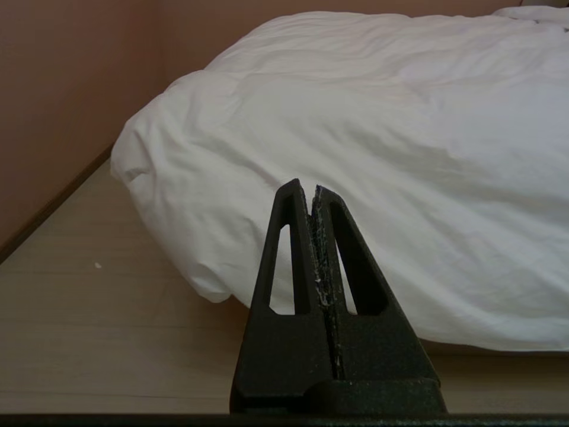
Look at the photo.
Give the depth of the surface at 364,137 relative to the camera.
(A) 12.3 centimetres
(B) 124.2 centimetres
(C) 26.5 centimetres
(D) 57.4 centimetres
D
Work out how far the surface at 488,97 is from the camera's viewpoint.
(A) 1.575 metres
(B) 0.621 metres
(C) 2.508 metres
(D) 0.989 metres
B
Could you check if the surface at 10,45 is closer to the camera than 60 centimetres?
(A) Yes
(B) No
B
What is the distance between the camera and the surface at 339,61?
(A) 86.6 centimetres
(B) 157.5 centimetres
A
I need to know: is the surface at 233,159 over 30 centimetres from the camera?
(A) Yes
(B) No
A
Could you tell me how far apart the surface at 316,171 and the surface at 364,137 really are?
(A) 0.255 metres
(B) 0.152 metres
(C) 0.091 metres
C
